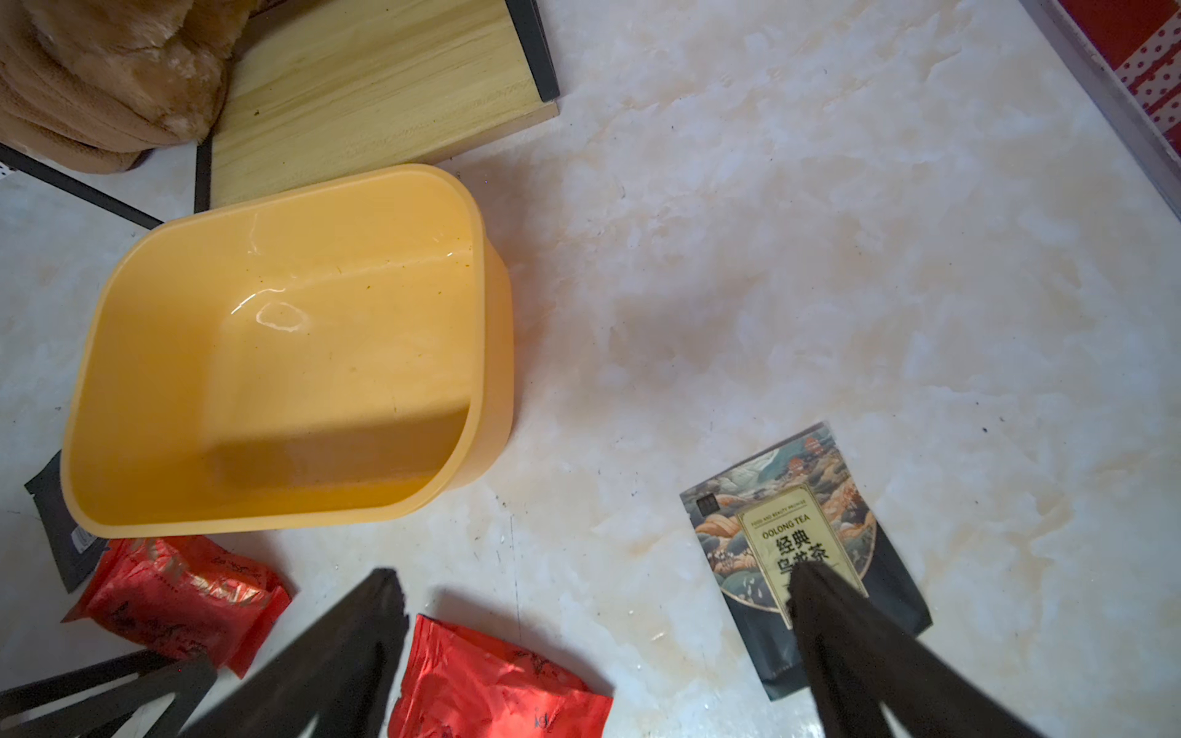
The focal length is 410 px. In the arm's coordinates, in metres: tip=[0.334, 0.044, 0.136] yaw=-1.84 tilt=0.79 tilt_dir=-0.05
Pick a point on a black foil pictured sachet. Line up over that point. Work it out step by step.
Black foil pictured sachet: at (789, 490)
Spot straight below the gripper: (647, 546)
Offset right in the picture ≈ 0.071 m
Offset up in the picture ≈ 0.027 m
Picture right, in the arm's axes = (cos(yaw), sin(yaw)) = (cos(-1.84), sin(-1.84)) = (-0.266, -0.964)
Picture up, in the arm's axes = (-sin(yaw), cos(yaw)) = (0.964, -0.266)
Move = offset right × picture right + offset up × picture up = 0.071 × (-0.266, -0.964) + 0.027 × (0.964, -0.266) = (0.007, -0.076) m
Target = tip + move = (0.334, 0.044) + (0.007, -0.076) = (0.341, -0.032) m
Distance to move = √(0.007² + (-0.076)²) = 0.076 m
Lined up before moving (within 0.02 m)? 0.076 ≥ 0.02, so no
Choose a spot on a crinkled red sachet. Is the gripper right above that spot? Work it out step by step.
Crinkled red sachet: at (481, 687)
Spot straight below the gripper: (647, 546)
Offset right in the picture ≈ -0.081 m
Offset up in the picture ≈ -0.061 m
Picture right, in the arm's axes = (cos(yaw), sin(yaw)) = (cos(-1.84), sin(-1.84)) = (-0.266, -0.964)
Picture up, in the arm's axes = (-sin(yaw), cos(yaw)) = (0.964, -0.266)
Move = offset right × picture right + offset up × picture up = -0.081 × (-0.266, -0.964) + (-0.061) × (0.964, -0.266) = (-0.037, 0.094) m
Target = tip + move = (0.334, 0.044) + (-0.037, 0.094) = (0.297, 0.138) m
Distance to move = √((-0.037)² + 0.094²) = 0.101 m
Lined up (within 0.02 m)? 0.101 ≥ 0.02, so no
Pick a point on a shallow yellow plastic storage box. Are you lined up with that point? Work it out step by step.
Shallow yellow plastic storage box: at (293, 390)
Spot straight below the gripper: (647, 546)
Offset right in the picture ≈ -0.237 m
Offset up in the picture ≈ 0.087 m
Picture right, in the arm's axes = (cos(yaw), sin(yaw)) = (cos(-1.84), sin(-1.84)) = (-0.266, -0.964)
Picture up, in the arm's axes = (-sin(yaw), cos(yaw)) = (0.964, -0.266)
Move = offset right × picture right + offset up × picture up = -0.237 × (-0.266, -0.964) + 0.087 × (0.964, -0.266) = (0.147, 0.205) m
Target = tip + move = (0.334, 0.044) + (0.147, 0.205) = (0.481, 0.249) m
Distance to move = √(0.147² + 0.205²) = 0.252 m
Lined up (within 0.02 m)? 0.252 ≥ 0.02, so no
